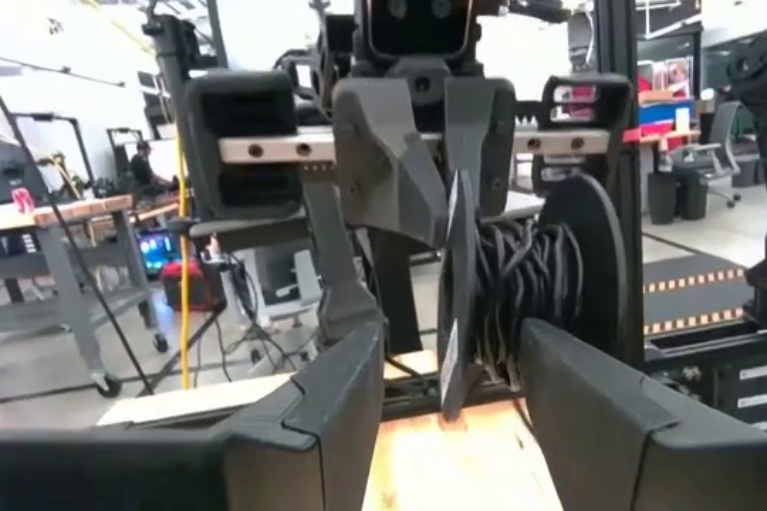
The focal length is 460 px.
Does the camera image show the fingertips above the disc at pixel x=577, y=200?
No
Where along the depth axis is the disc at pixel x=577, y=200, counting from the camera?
12.0 centimetres
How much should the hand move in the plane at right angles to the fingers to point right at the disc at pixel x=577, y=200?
Right 3.2 centimetres, up 2.9 centimetres
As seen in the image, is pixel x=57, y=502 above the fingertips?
No
